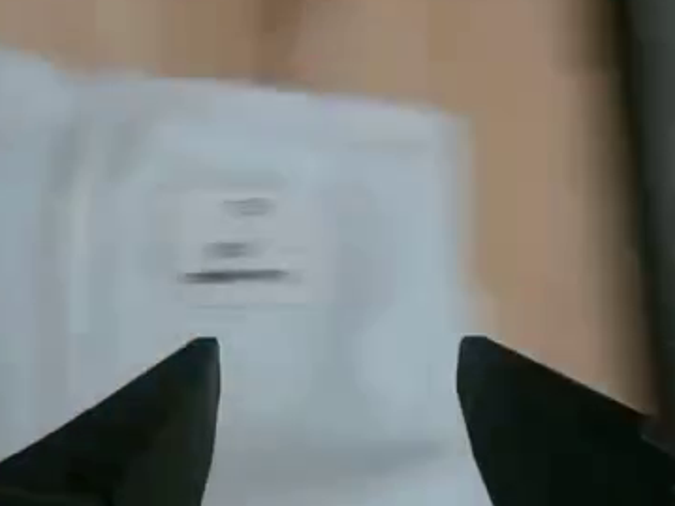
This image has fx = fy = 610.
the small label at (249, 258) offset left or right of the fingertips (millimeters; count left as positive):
21
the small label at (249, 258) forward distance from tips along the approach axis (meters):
0.085
